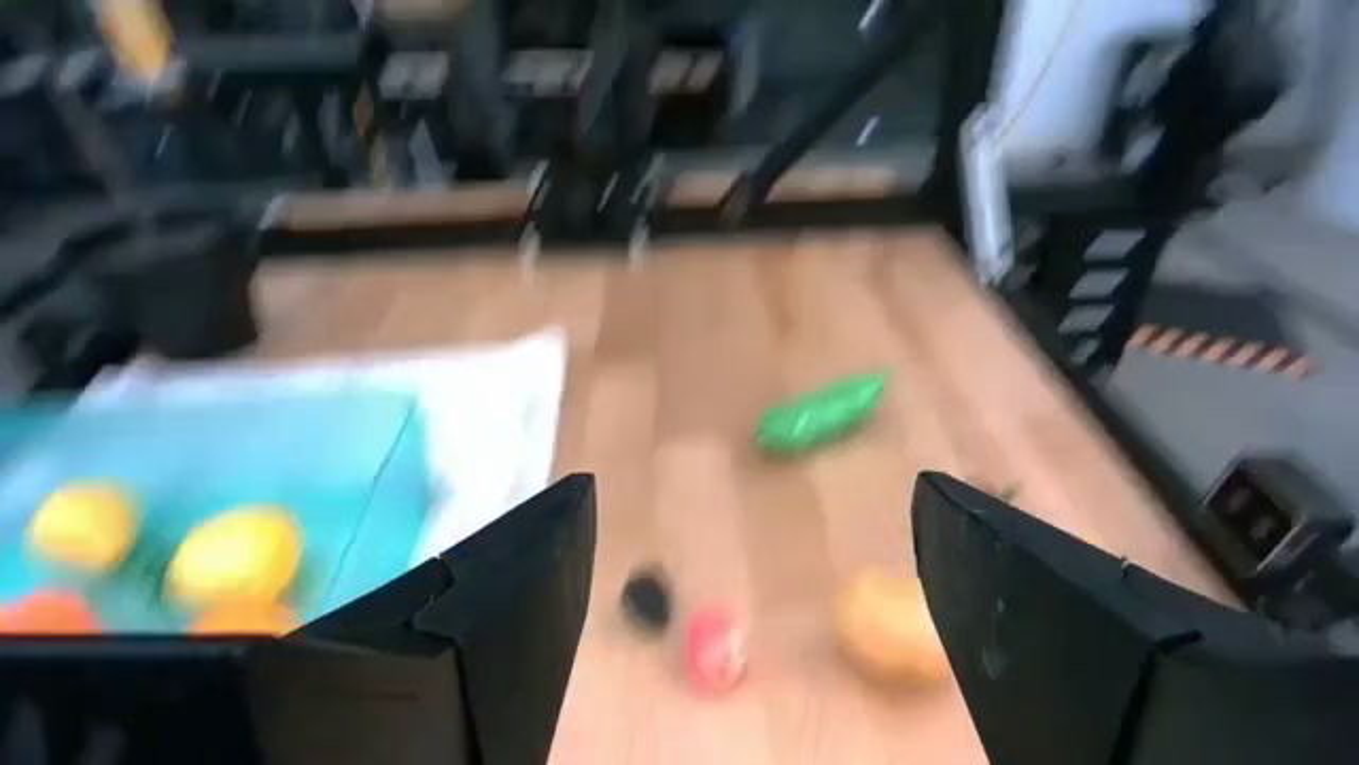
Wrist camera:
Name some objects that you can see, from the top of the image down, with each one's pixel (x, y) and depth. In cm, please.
1. small black object: [183, 292]; 49.9 cm
2. white paper sheet: [491, 411]; 46.4 cm
3. green vegetable: [810, 421]; 42.2 cm
4. teal bin: [351, 466]; 41.0 cm
5. yellow lemon: [88, 528]; 34.5 cm
6. yellow lemon: [245, 553]; 32.0 cm
7. small black object: [646, 596]; 32.5 cm
8. yellow lemon: [884, 625]; 29.3 cm
9. pink round object: [716, 644]; 30.0 cm

